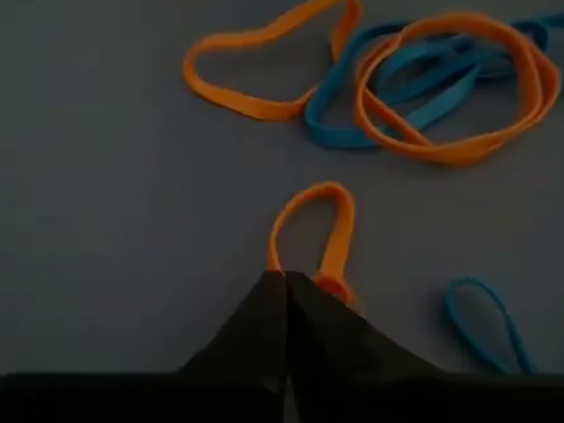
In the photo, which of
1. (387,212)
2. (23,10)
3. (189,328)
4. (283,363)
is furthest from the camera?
(23,10)

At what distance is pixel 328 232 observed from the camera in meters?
0.125

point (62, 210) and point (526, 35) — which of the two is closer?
point (62, 210)

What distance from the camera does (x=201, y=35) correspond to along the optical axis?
0.528 feet

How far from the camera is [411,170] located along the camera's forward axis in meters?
0.139

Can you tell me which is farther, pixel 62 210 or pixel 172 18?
pixel 172 18

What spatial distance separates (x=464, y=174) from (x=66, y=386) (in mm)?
135

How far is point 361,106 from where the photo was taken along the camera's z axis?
13.4 cm

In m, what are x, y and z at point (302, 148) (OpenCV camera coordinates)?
(0.006, -0.021, 0.139)

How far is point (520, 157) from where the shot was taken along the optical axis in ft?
0.480

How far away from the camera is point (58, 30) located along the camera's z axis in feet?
0.509

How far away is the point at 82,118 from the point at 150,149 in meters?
0.027

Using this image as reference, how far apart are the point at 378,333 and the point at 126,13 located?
157 millimetres

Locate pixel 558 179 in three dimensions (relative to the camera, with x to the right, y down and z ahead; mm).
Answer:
(90, -10, 143)

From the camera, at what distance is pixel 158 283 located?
11.1 cm

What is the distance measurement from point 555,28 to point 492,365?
14.8 cm

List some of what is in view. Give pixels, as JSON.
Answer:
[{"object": "small orange rubber band", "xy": [314, 229]}]

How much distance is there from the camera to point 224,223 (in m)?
0.122
